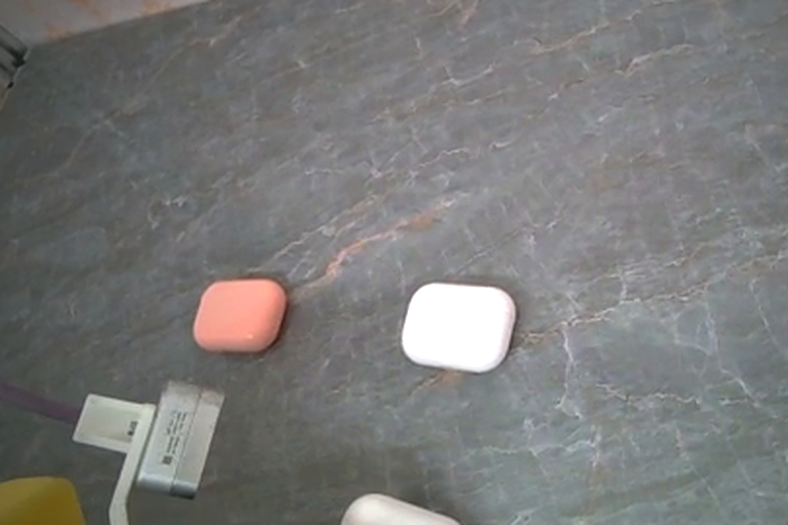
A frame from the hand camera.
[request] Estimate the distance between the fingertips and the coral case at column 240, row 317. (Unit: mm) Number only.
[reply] 384
